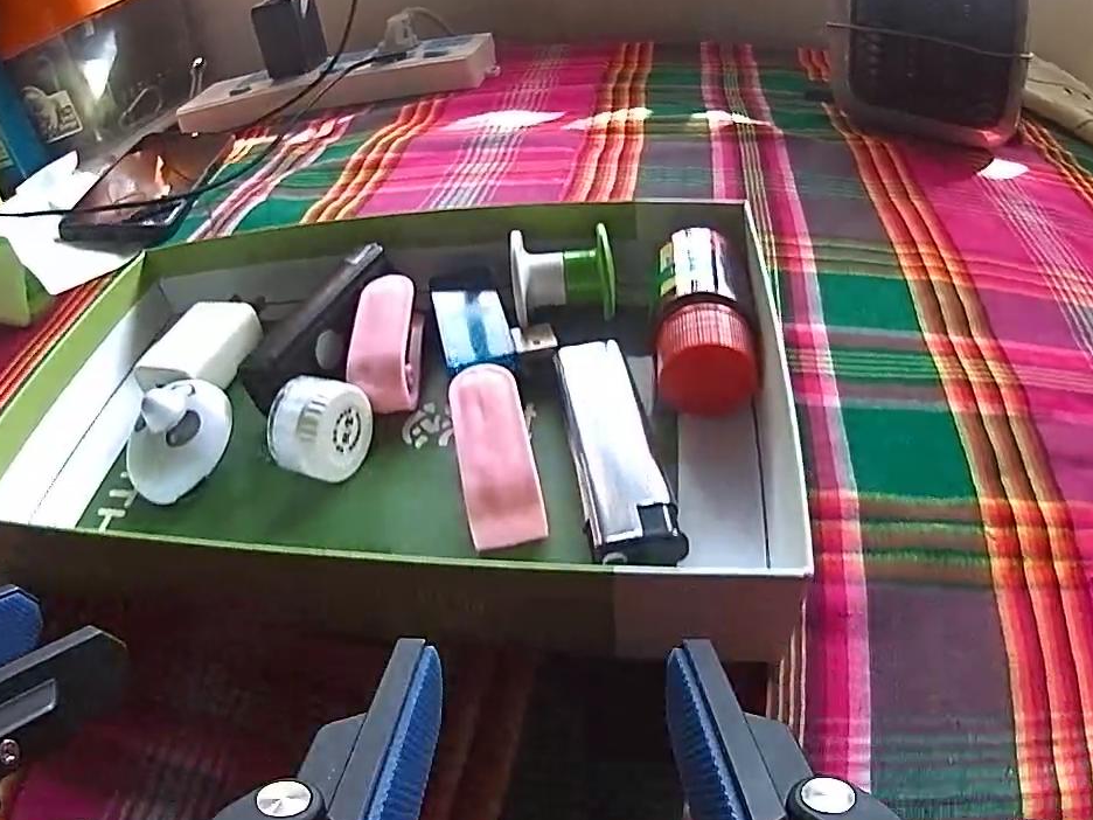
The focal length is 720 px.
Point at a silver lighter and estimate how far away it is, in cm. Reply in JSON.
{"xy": [617, 451], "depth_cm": 18.3}
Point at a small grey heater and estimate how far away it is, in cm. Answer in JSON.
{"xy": [932, 30], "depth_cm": 29.2}
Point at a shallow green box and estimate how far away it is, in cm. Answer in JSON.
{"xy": [15, 457], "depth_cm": 19.7}
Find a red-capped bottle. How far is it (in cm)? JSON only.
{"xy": [704, 322], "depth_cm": 18.5}
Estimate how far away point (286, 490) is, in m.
0.202
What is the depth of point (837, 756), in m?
0.136
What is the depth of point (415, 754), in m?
0.096
